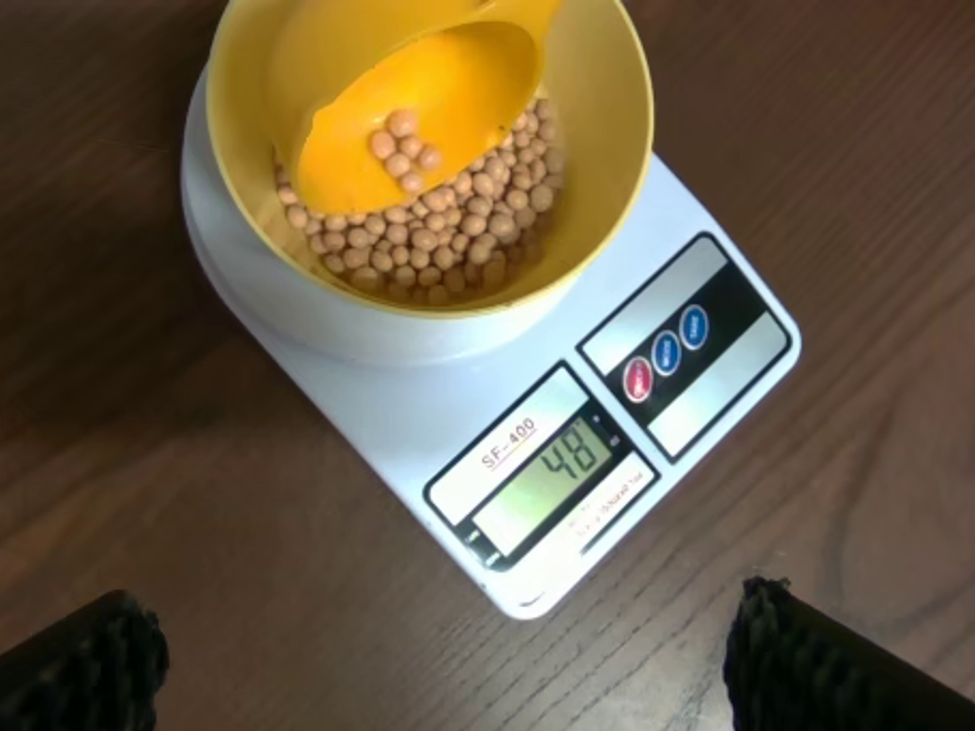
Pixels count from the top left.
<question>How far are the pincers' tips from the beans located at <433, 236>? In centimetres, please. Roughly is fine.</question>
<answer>My estimate: 14 cm.</answer>
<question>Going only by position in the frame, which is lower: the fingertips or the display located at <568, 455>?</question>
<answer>In the frame, the fingertips appear lower than the display located at <568, 455>.</answer>
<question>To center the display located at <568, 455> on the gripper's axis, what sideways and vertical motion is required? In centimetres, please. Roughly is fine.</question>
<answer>Shift 4 cm to the right and 6 cm down.</answer>
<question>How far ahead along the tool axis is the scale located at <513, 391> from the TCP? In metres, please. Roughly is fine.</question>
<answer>The scale located at <513, 391>: 0.14 m.</answer>
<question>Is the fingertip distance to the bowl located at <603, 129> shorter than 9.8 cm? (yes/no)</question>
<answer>No.</answer>
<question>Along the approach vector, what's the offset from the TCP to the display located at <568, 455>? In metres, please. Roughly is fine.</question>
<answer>It's 0.14 m.</answer>
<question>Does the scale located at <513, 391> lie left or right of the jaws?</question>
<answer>Confirmed: right.</answer>
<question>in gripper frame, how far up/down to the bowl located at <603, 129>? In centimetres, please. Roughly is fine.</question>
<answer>The TCP, moving up or down in the tool frame to center on the bowl located at <603, 129>, needs to go 5 cm up.</answer>
